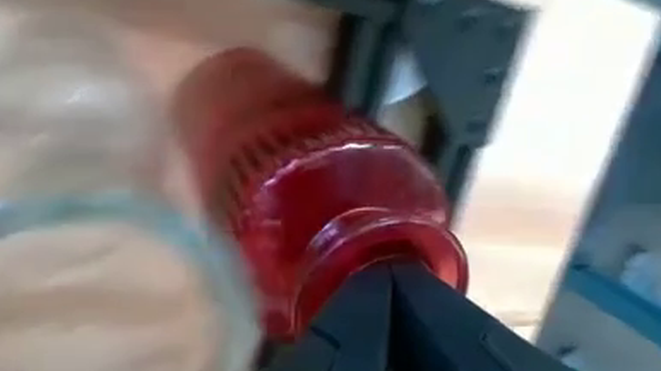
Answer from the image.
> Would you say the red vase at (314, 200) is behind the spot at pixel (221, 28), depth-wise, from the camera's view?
No.
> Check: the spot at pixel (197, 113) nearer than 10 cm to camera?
No.
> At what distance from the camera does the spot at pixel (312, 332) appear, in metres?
0.072 m.
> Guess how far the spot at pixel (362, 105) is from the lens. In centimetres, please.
22.1 cm.
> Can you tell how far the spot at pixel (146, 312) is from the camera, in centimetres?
23.0 cm.
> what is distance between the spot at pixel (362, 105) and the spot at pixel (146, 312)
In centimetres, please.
12.3 cm.
